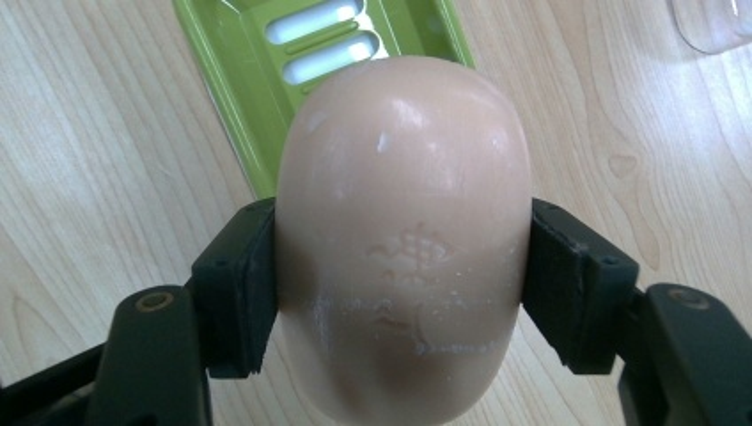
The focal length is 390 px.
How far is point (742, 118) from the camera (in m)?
0.192
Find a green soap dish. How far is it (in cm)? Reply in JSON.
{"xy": [270, 45], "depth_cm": 16.0}
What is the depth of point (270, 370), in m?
0.180
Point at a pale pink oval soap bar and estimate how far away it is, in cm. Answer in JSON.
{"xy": [403, 213], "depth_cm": 7.4}
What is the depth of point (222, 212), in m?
0.171
